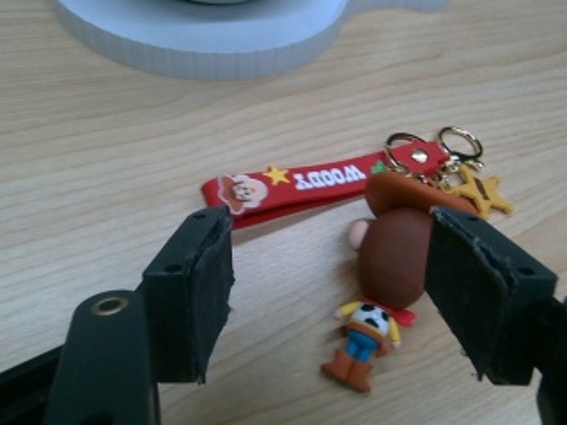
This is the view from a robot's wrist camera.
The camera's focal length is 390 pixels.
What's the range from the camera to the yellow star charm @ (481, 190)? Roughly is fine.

It's 7 inches away.

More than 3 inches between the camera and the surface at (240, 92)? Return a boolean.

true

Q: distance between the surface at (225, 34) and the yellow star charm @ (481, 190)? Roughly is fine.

Around 6 inches, point to point.

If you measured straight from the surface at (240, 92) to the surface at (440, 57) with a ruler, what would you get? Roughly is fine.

Best guess: 5 inches.

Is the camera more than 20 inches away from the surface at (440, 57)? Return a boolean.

false

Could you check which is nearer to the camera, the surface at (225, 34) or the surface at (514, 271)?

The surface at (514, 271) is closer to the camera.

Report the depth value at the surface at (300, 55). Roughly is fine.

Maybe 8 inches.

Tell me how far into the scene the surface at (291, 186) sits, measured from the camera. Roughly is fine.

I'd say 6 inches.

